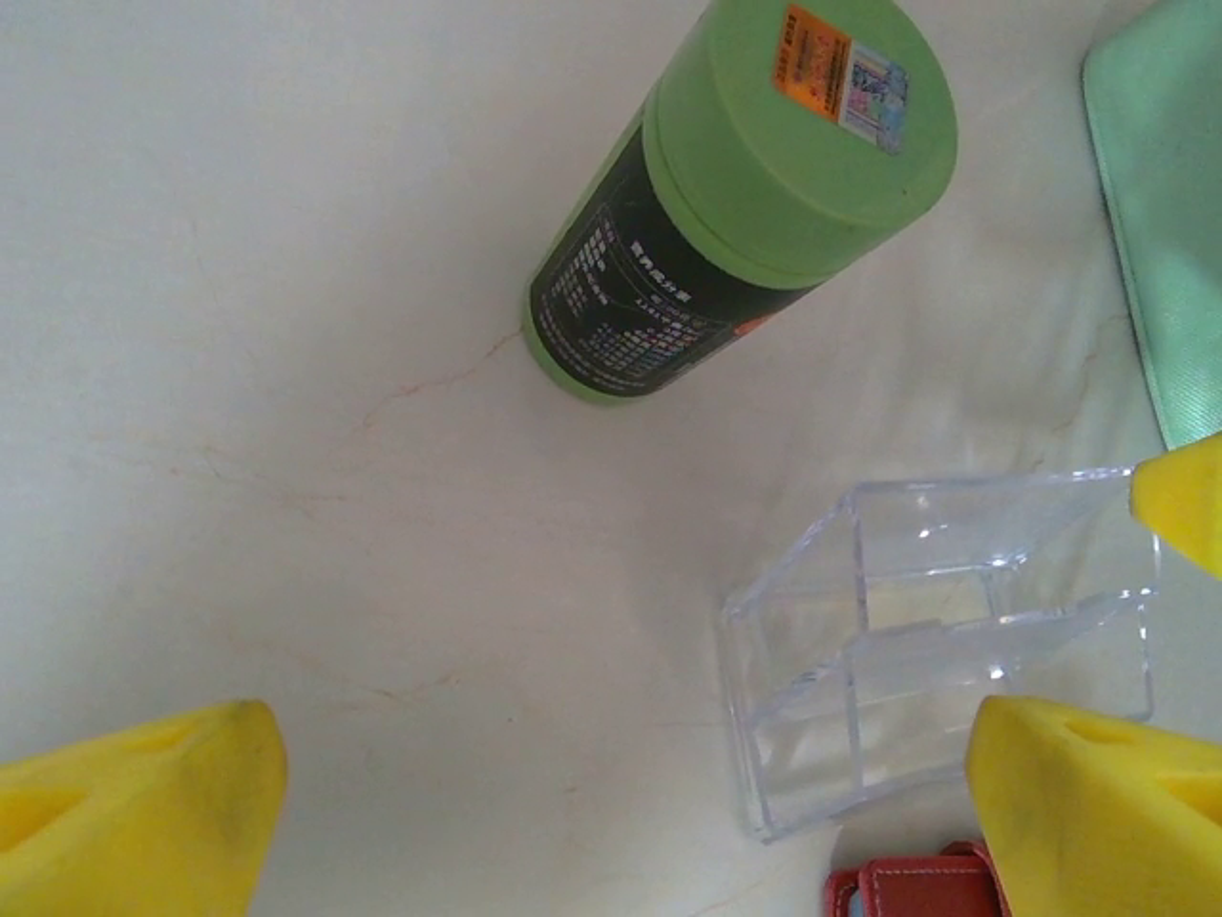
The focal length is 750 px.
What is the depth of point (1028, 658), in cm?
24.9
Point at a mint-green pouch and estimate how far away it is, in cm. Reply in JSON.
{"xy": [1165, 213], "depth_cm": 29.2}
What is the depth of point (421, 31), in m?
0.21
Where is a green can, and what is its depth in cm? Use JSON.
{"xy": [745, 191], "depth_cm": 11.6}
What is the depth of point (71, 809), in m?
0.07
